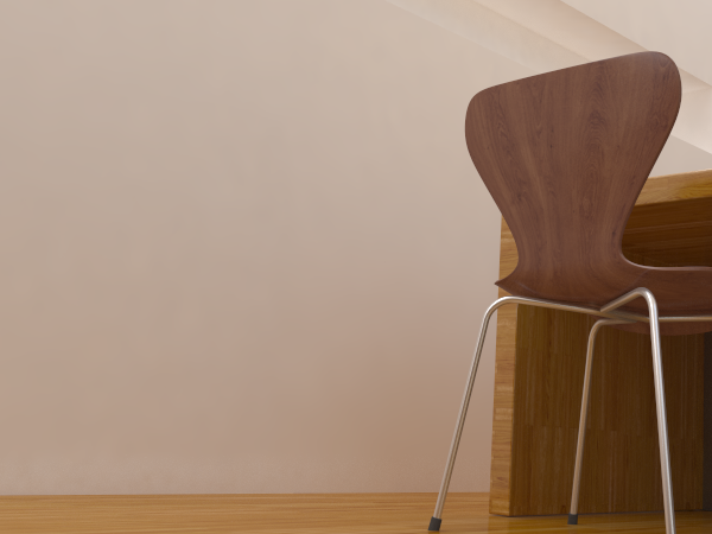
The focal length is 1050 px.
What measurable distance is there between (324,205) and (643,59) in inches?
44.0

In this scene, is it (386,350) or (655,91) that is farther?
(386,350)

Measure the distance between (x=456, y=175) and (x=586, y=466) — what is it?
0.95 meters

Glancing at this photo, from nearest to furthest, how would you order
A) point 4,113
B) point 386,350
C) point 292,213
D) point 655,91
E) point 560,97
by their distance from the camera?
point 655,91
point 560,97
point 4,113
point 292,213
point 386,350

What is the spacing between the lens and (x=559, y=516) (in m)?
2.00

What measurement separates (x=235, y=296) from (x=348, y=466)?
500 mm

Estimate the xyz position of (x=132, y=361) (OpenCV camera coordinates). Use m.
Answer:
(-0.43, 0.18, 2.08)

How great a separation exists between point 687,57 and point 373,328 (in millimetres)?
1864

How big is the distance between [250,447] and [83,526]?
84cm

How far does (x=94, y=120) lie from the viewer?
6.76 feet

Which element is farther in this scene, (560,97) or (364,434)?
(364,434)

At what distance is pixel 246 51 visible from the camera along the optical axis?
7.62 ft

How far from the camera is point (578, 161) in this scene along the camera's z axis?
59.5 inches

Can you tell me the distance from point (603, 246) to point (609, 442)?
805mm

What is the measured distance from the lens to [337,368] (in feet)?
8.02

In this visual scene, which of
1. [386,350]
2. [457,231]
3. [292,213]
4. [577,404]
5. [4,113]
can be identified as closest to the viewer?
[4,113]

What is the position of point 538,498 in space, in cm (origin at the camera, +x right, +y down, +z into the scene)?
(35, 44, 199)

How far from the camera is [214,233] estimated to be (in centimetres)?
223

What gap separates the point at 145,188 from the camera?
213 centimetres

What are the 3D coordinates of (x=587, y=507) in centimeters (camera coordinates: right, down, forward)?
(47, 48, 210)

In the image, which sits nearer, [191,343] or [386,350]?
[191,343]

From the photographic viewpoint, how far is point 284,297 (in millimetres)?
2349

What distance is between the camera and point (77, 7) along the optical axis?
80.8 inches
